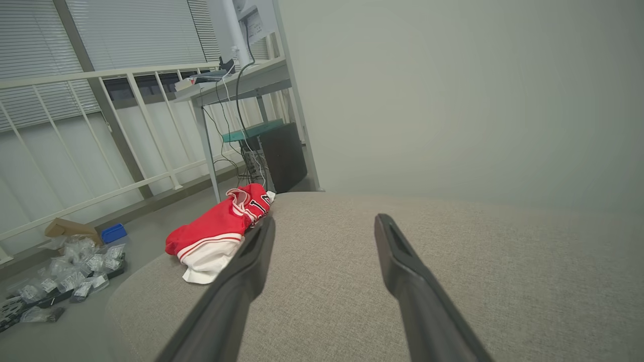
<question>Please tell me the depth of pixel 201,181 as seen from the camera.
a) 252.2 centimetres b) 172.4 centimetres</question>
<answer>a</answer>
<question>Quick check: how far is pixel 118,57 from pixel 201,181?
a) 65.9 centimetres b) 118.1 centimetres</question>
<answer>b</answer>
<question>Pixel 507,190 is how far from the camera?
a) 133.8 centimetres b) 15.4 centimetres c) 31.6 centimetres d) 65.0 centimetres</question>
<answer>d</answer>
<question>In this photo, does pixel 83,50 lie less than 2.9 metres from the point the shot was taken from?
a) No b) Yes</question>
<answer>b</answer>
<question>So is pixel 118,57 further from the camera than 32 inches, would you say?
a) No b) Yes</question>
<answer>b</answer>
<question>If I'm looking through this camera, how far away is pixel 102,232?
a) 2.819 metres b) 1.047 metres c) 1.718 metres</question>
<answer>c</answer>
